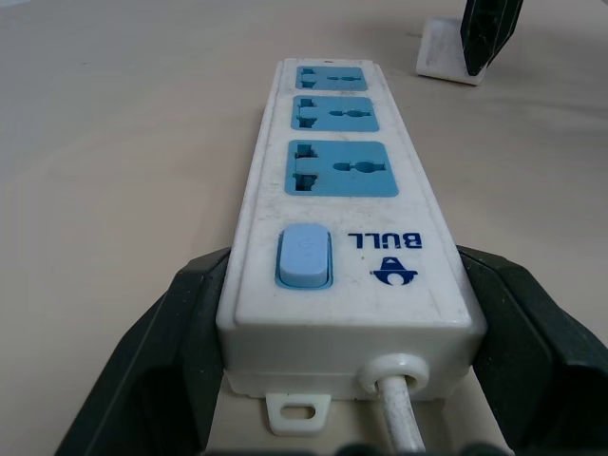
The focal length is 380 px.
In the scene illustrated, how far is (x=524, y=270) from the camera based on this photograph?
0.251ft

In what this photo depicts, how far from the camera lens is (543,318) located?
0.06 meters

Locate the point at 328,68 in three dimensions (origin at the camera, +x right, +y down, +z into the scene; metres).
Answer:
(0.012, -0.081, 0.188)

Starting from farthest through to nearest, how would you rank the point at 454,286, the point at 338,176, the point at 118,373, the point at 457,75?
the point at 457,75
the point at 338,176
the point at 454,286
the point at 118,373

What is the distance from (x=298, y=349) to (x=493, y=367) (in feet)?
0.13

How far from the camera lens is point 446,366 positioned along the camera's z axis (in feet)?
0.28

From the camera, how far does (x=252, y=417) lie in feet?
0.31

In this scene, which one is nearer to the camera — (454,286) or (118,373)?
(118,373)

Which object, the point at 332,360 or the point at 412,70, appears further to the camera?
the point at 412,70

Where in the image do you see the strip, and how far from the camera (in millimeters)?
(348,237), 93 millimeters

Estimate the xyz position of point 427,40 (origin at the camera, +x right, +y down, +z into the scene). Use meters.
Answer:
(0.086, -0.132, 0.257)

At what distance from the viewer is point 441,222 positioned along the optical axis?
0.10m

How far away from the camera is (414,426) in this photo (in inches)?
3.03

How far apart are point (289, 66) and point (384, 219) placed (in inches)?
4.99

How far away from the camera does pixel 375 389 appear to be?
0.09 meters

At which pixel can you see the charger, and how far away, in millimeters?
(446,62), 255 millimeters

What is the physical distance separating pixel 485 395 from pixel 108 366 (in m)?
0.07

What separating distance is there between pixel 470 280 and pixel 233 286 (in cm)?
5.4

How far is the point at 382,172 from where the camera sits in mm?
116
